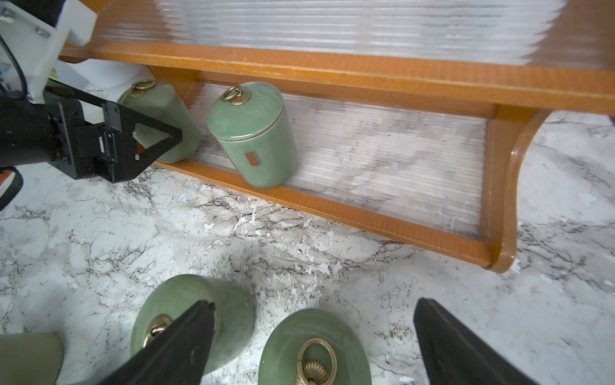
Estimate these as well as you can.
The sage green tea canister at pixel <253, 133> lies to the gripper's left.
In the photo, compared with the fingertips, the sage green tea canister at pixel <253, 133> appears higher.
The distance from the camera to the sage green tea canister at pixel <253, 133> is 196 millimeters.
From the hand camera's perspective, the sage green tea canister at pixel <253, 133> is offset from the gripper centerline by 44 millimeters up.
